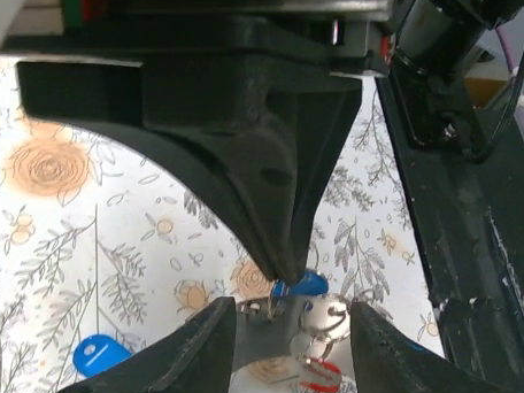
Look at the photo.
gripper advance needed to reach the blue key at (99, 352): 1 inch.
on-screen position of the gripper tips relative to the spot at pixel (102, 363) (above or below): Above.
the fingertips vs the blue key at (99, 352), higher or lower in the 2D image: Higher.
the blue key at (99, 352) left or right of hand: Left.
